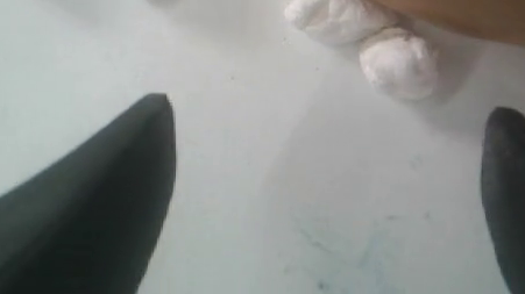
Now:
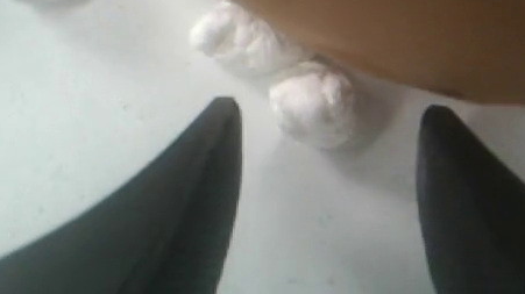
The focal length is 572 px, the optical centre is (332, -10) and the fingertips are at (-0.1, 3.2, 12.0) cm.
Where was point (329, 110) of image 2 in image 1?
[419, 64]
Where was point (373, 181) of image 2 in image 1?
[458, 126]
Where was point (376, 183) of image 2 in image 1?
[461, 127]
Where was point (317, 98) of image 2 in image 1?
[407, 55]
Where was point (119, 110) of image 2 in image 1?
[227, 81]
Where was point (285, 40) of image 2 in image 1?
[372, 9]
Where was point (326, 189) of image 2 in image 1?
[417, 135]
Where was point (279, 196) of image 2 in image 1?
[376, 143]
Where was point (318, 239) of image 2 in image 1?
[412, 179]
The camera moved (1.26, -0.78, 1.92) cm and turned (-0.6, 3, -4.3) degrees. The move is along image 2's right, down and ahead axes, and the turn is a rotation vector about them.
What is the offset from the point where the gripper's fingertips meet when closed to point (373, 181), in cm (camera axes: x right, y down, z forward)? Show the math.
In image 1: (458, 126)
Lens distortion: small
Without the rotation = (458, 126) rotated by (0.6, -3, 4.3) degrees = (417, 126)
Parallax in y = 126 - 181 = -55 px
Pixels from centre = 126 - (-10) = 136 px
Depth = (focal length * move down - pixels from centre * move ahead) / parallax = (572 * (-0.78) - 136 * 1.92) / (-55) = (-446.16 - 261.12) / (-55) = -707.28 / (-55) = 12.9 cm
Right of the camera = (x - centre x) * depth / focal length = (373 - 332) * 12.9 / 572 = 0.9 cm
Down from the camera = (y - centre y) * depth / focal length = (181 - (-10)) * 12.9 / 572 = 4.3 cm
From the fingertips = (right, down, depth) - fingertips = (0.9, 4.3, 12.9) - (-0.1, 3.2, 12.0) = (1.0, 1.1, 0.9) cm
Between the fingers? maybe
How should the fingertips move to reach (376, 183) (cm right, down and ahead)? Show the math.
In image 1: (461, 127)
Lens distortion: small
Without the rotation = (461, 127) rotated by (0.6, -3, 4.3) degrees = (419, 127)
Parallax in y = 127 - 183 = -56 px
Pixels from centre = 127 - (-10) = 137 px
Depth = (focal length * move down - pixels from centre * move ahead) / parallax = (572 * (-0.78) - 137 * 1.92) / (-56) = (-446.16 - 263.04) / (-56) = -709.2 / (-56) = 12.7 cm
Right of the camera = (x - centre x) * depth / focal length = (376 - 332) * 12.7 / 572 = 1.0 cm
Down from the camera = (y - centre y) * depth / focal length = (183 - (-10)) * 12.7 / 572 = 4.3 cm
From the fingertips = (right, down, depth) - fingertips = (1.0, 4.3, 12.7) - (-0.1, 3.2, 12.0) = (1.1, 1.1, 0.7) cm
Between the fingers? maybe
